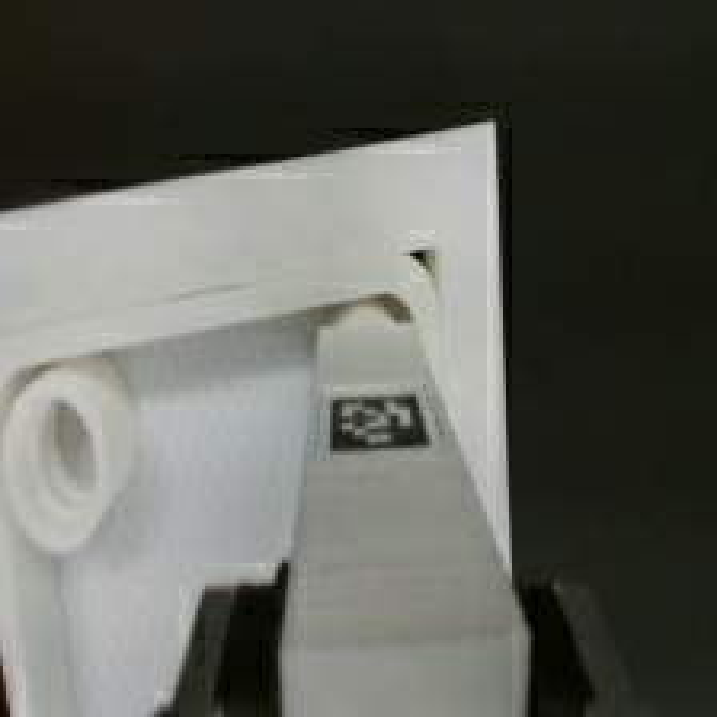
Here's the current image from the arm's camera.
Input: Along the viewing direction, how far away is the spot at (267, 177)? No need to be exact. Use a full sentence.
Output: The distance between the lens and the spot at (267, 177) is 6in.
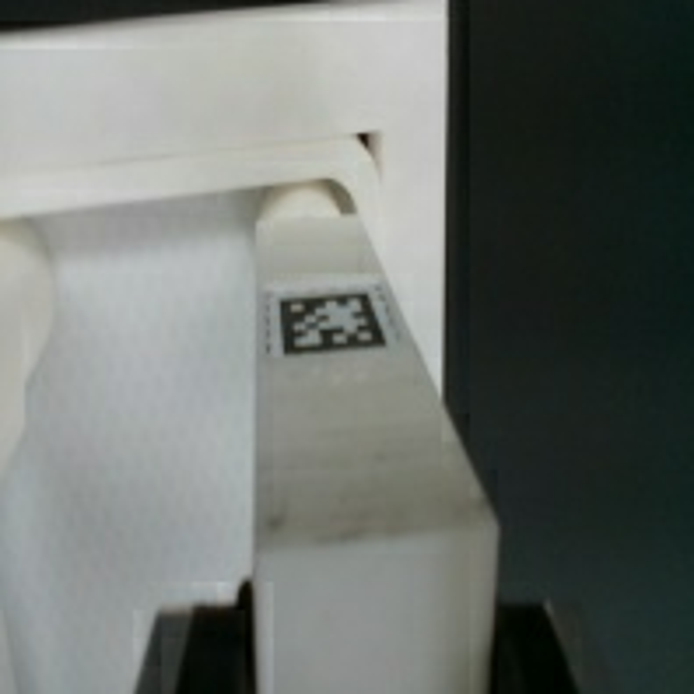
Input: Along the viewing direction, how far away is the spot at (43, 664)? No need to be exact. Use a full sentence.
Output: The distance between the lens and the spot at (43, 664) is 9in.
